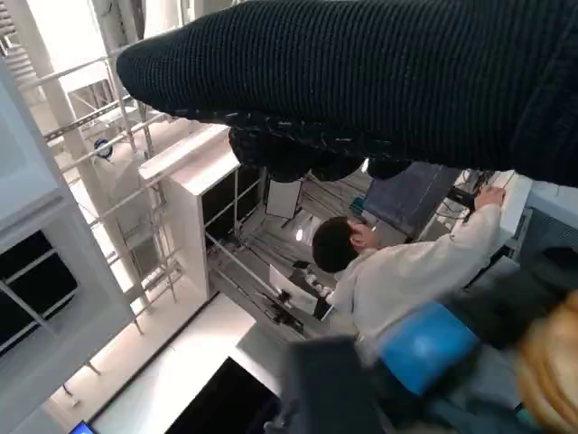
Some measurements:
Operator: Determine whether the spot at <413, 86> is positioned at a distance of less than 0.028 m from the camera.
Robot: Nope.
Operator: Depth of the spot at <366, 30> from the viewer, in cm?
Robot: 6.2 cm.
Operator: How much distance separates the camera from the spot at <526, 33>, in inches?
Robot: 2.0 in.
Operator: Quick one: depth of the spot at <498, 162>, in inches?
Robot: 2.4 in.
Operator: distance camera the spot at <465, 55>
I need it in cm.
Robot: 5.6 cm.
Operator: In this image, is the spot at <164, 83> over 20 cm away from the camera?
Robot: Nope.
